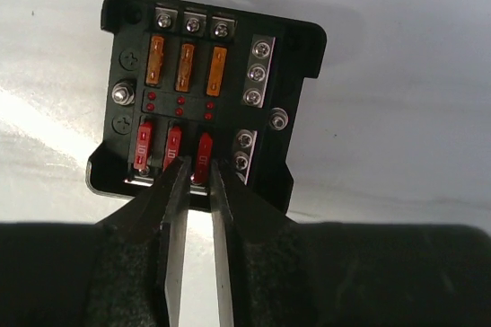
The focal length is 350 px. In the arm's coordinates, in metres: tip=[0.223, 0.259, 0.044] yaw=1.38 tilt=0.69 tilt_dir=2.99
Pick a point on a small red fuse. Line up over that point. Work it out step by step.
Small red fuse: at (144, 131)
Going straight down, the gripper lands at: (192, 165)
Error right in the picture ≈ -0.018 m
Error up in the picture ≈ 0.016 m
Picture right, in the arm's axes = (cos(yaw), sin(yaw)) = (cos(1.38), sin(1.38)) = (0.190, 0.982)
Picture up, in the arm's axes = (-sin(yaw), cos(yaw)) = (-0.982, 0.190)
Move = error right × picture right + error up × picture up = -0.018 × (0.190, 0.982) + 0.016 × (-0.982, 0.190) = (-0.019, -0.015) m
New position = tip + move = (0.223, 0.259) + (-0.019, -0.015) = (0.204, 0.244) m
Length of the move = √((-0.019)² + (-0.015)²) = 0.024 m
Already lined up (within 0.02 m)? 0.024 ≥ 0.02, so no
